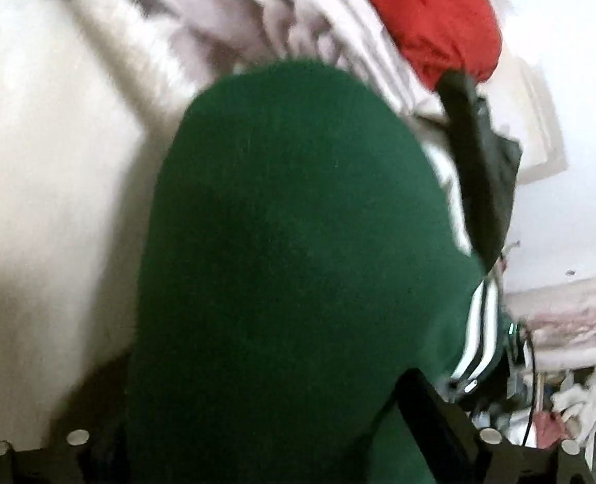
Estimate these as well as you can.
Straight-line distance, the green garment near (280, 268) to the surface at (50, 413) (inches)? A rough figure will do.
4
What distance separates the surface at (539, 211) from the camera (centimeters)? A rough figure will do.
151
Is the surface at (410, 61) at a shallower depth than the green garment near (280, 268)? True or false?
false
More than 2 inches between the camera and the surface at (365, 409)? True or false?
true
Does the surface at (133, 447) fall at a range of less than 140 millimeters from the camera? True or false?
true
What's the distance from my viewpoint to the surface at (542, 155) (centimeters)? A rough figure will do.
131
